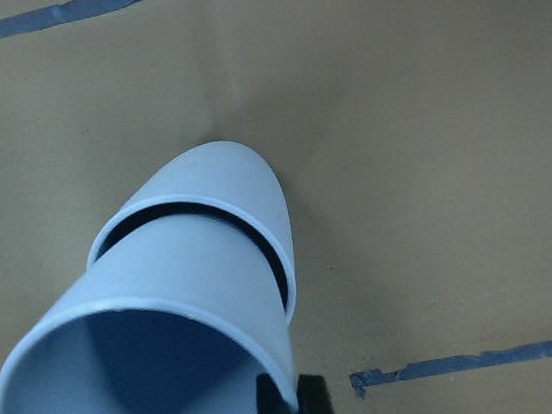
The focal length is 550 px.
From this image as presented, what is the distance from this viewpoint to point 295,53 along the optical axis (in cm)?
28.5

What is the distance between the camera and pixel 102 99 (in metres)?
0.292

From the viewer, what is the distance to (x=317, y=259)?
31.2 cm

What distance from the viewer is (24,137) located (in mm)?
298

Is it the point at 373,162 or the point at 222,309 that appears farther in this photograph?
the point at 373,162

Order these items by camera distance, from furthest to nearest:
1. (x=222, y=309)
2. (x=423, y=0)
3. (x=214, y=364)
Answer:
1. (x=423, y=0)
2. (x=214, y=364)
3. (x=222, y=309)

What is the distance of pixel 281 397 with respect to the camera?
0.458ft

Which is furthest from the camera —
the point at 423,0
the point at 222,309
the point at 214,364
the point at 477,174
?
the point at 477,174

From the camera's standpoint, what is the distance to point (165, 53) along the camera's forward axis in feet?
0.937

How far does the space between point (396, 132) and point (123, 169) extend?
14.9cm

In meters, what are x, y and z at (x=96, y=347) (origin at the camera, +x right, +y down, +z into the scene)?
(-0.061, 0.048, 0.187)

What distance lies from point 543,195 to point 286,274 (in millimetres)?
169

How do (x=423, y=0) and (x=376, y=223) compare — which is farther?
(x=376, y=223)

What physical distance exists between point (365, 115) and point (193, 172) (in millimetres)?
108

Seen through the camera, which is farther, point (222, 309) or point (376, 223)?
point (376, 223)

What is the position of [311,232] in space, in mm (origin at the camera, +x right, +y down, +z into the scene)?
(20, 14, 308)

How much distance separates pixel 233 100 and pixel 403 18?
9.5 cm

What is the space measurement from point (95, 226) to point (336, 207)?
0.136m

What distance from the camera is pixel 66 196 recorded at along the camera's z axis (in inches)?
12.03

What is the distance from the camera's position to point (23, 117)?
295 mm

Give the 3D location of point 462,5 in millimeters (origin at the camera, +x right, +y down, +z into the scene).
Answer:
(92, -100, 278)

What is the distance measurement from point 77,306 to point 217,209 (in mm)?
87

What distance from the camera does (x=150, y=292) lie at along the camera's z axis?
0.441 ft
